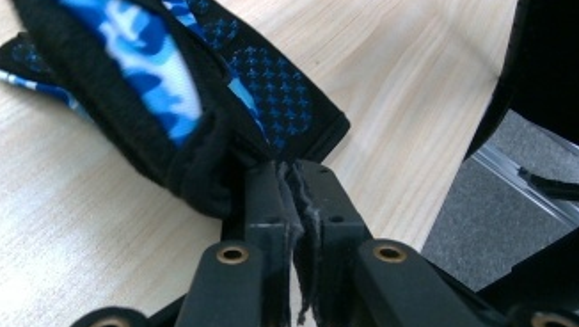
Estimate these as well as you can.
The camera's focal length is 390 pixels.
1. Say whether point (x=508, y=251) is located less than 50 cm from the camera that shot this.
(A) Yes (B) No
(B) No
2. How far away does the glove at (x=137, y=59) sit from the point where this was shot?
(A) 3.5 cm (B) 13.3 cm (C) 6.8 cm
(C) 6.8 cm
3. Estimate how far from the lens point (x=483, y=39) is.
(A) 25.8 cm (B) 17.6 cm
(A) 25.8 cm
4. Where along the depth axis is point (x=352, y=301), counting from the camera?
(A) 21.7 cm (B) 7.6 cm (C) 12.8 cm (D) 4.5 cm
(B) 7.6 cm
